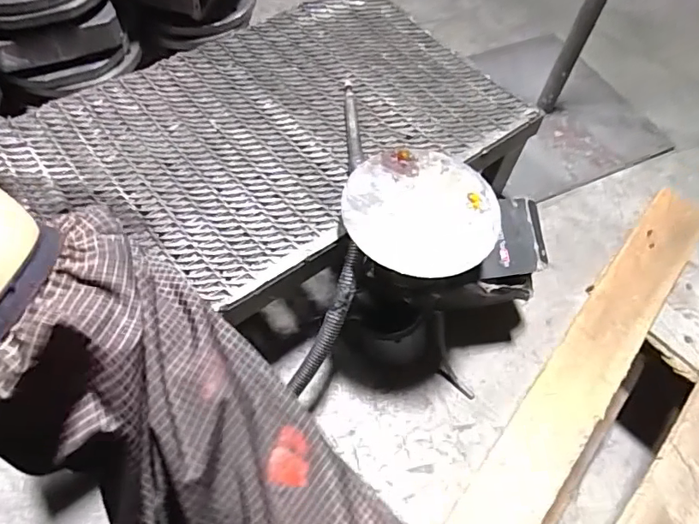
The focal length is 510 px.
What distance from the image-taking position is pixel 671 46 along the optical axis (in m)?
1.06

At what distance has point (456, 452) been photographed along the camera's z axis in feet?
2.12

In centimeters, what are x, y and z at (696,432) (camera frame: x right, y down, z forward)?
(33.2, 16.4, 49.3)

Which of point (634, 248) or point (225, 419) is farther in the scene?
point (634, 248)

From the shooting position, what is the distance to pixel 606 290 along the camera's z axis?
1.797ft

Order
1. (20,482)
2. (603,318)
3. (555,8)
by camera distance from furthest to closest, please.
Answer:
(555,8)
(20,482)
(603,318)

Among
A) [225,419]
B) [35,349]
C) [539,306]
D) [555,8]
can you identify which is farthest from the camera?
[555,8]

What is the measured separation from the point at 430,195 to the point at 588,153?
1.632 ft

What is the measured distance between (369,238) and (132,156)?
31.4 cm

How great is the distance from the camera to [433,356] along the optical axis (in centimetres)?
68.8

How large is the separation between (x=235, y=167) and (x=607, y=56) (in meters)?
0.75

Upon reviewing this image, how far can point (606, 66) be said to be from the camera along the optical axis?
0.95m

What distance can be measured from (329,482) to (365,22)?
2.274 feet

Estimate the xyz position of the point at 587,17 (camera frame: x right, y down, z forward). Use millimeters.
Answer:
(371, -381, 803)

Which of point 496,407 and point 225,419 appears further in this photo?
point 496,407

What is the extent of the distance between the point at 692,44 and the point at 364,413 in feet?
3.44

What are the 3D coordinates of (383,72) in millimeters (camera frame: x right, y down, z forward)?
(47, -261, 709)

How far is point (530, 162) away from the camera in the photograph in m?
0.88

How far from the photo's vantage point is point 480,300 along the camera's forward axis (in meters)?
0.67

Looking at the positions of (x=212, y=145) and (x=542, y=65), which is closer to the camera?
(x=212, y=145)

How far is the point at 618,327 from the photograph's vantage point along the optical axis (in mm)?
532

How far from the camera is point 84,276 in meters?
0.19

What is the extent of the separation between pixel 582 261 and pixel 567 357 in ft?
1.13
